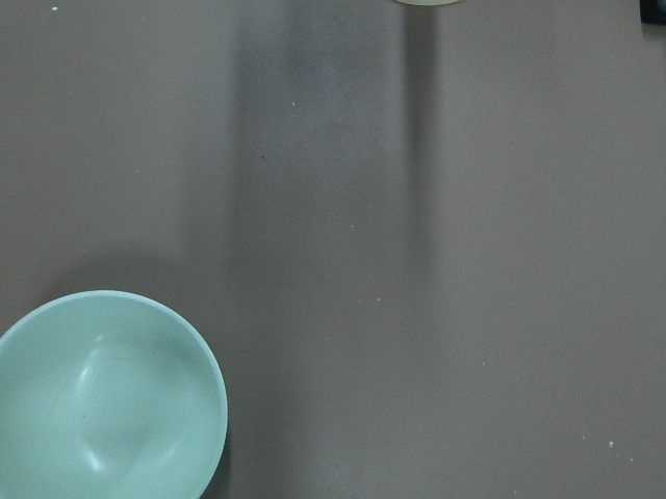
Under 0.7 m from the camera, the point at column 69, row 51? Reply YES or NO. YES.
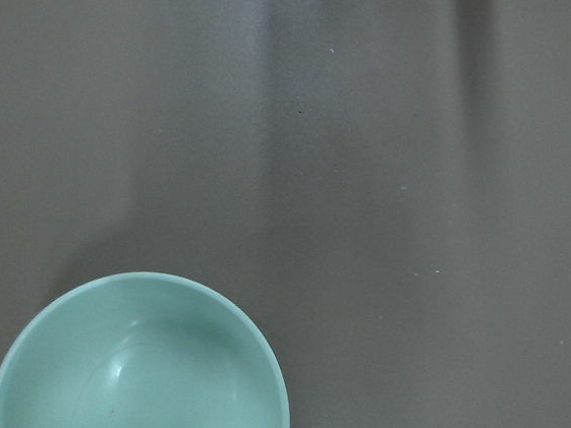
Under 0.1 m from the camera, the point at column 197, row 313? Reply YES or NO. NO.
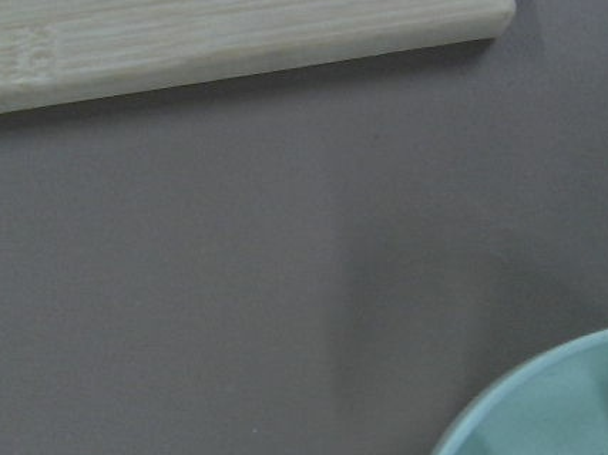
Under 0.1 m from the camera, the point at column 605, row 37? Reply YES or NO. NO.
